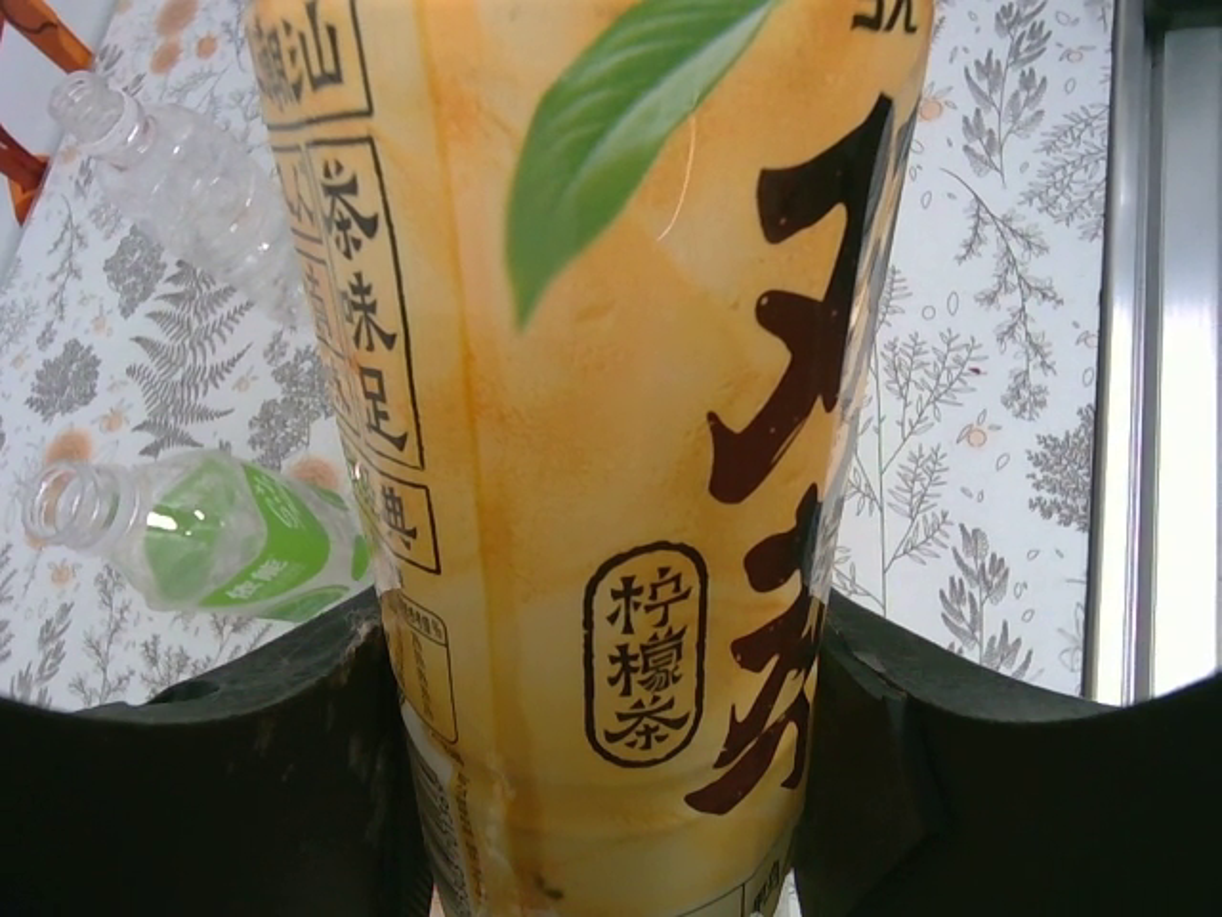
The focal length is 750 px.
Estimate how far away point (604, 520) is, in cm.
6.9
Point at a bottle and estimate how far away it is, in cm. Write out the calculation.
Pixel: (210, 533)
Edges: (191, 609), (205, 451)
Span in the image = sqrt((205 - 191)^2 + (609 - 451)^2) = 159 px
Physical span: about 6.3 cm
Distance from the camera = focal length * physical span / span in the image = 750 * 6.3 / 159 = 29.7 cm
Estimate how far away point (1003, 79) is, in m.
0.362
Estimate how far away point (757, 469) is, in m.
0.071
